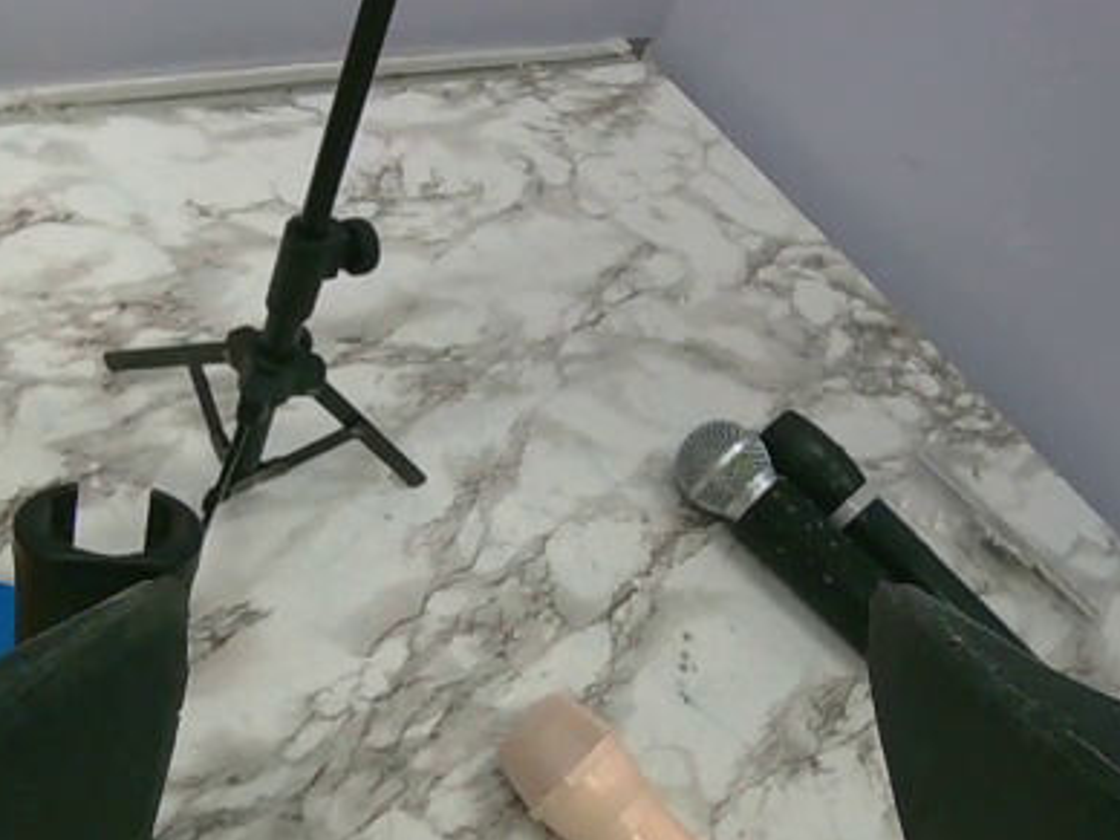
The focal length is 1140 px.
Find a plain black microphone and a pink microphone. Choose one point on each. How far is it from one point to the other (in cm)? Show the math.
Plain black microphone: pixel (725, 474), depth ≈ 60.0 cm
Pink microphone: pixel (572, 772), depth ≈ 44.7 cm
Offset in the image plane ≈ 14.1 cm
Depth offset = 60.0 - 44.7 = 15.3 cm
Straight-line distance = √(offset in the image plane² + depth offset²) = √(14.1² + 15.3²) = 20.8 cm
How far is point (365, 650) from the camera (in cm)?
49.5
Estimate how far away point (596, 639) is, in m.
0.55
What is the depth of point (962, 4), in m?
0.79
